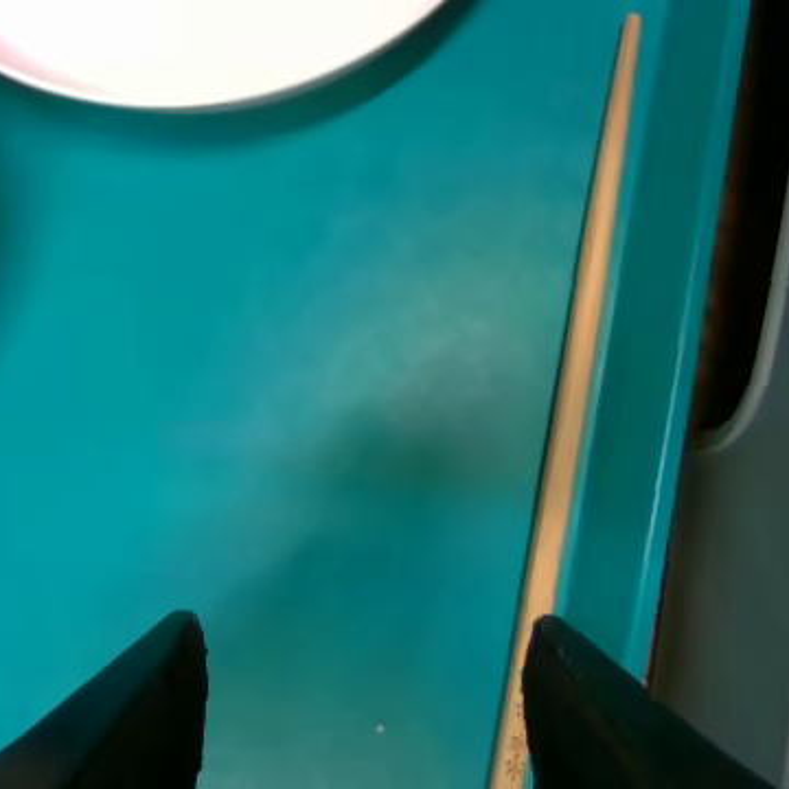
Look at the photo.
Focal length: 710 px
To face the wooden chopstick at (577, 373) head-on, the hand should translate 0.053 metres right and 0.002 metres up.
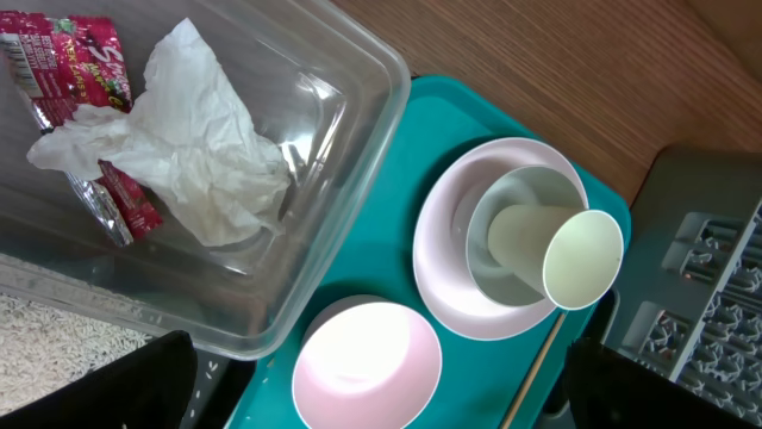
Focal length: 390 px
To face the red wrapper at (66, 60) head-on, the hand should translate 0.179 metres left and 0.056 metres up.
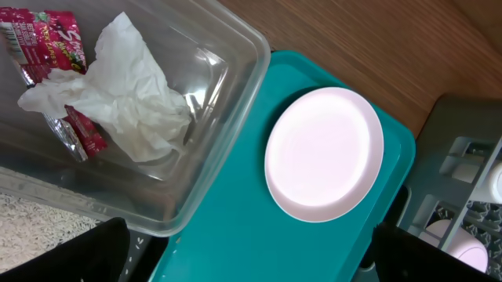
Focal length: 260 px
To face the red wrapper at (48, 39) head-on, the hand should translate 0.180 metres left and 0.055 metres up.
